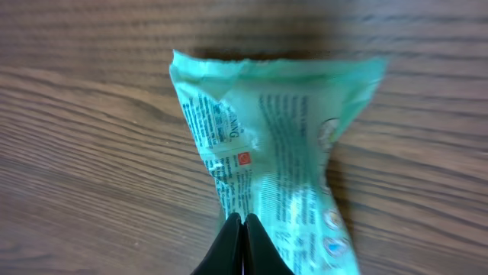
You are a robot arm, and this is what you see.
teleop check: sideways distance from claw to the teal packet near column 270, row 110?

right by 0.5 inches

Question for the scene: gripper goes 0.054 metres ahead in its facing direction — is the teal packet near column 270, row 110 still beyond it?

no

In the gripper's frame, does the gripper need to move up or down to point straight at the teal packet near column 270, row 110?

up

